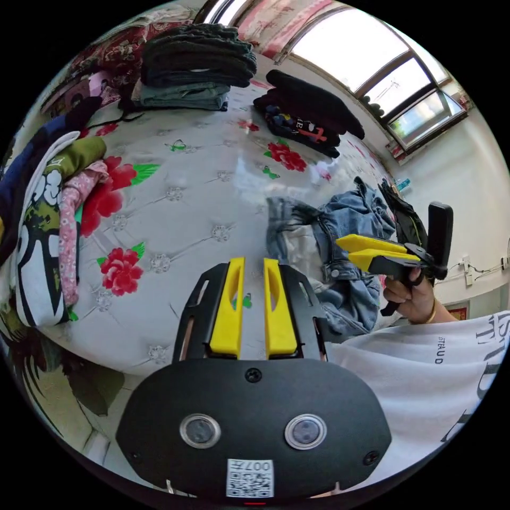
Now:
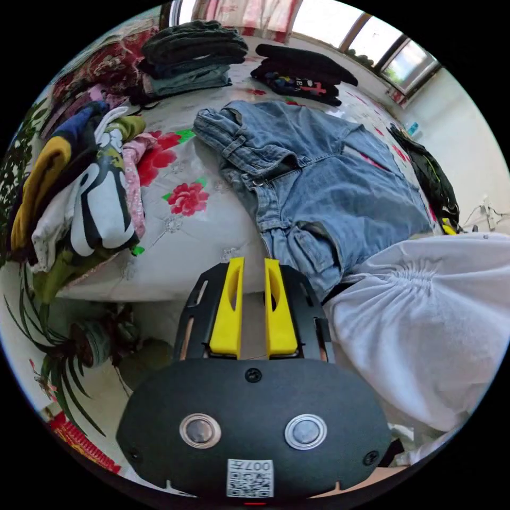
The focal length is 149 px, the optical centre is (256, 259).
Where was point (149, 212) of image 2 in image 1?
[83, 276]
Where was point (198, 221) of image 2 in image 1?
[126, 304]
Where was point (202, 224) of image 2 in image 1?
[129, 309]
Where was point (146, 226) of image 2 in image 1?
[79, 293]
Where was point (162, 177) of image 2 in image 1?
[102, 232]
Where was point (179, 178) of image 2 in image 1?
[117, 238]
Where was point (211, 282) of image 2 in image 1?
on the gripper
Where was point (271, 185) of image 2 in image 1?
hidden
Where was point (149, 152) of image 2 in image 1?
[98, 188]
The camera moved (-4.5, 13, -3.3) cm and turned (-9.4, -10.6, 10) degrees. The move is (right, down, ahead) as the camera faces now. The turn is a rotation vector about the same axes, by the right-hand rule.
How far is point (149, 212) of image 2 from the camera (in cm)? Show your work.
In image 1: (83, 276)
Lens distortion: too large to triangulate
Depth ≈ 22.5 cm
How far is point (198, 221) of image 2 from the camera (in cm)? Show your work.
In image 1: (126, 304)
Lens distortion: too large to triangulate
Depth ≈ 23.6 cm
